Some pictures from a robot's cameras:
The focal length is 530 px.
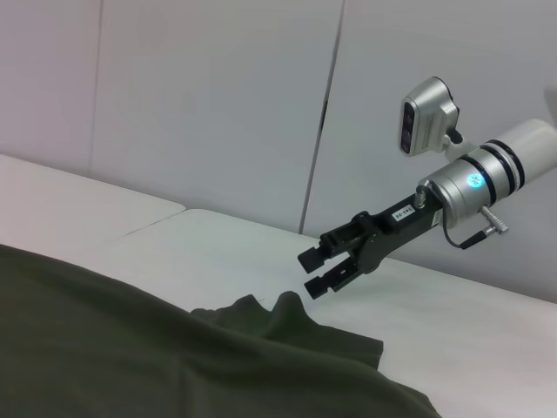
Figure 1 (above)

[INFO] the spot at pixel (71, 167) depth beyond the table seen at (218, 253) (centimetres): 25
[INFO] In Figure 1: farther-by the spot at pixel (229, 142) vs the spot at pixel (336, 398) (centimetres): 43
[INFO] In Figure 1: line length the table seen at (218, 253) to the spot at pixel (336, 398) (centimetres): 31
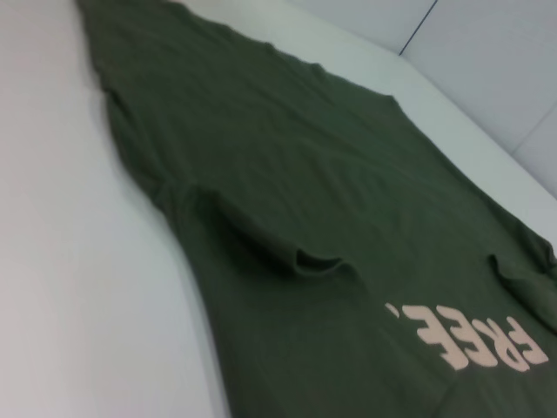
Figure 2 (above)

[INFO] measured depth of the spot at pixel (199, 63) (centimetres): 56
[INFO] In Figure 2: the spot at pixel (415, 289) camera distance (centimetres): 42
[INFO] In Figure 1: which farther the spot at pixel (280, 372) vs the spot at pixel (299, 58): spot at pixel (299, 58)
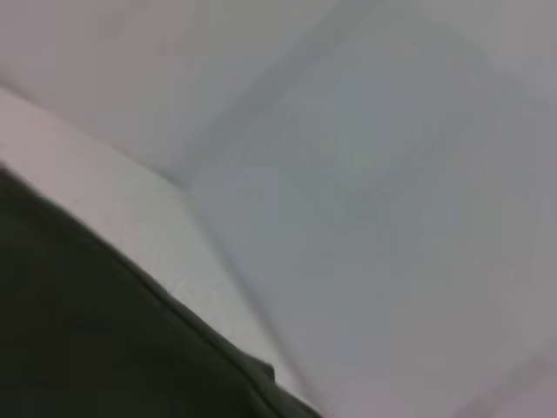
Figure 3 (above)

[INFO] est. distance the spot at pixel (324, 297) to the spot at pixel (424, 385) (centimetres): 20
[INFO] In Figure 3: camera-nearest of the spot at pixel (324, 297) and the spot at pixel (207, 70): spot at pixel (324, 297)
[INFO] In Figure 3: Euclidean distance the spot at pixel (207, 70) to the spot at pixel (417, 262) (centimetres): 57
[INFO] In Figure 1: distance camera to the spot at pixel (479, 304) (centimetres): 66
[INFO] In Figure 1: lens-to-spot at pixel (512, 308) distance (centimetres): 66
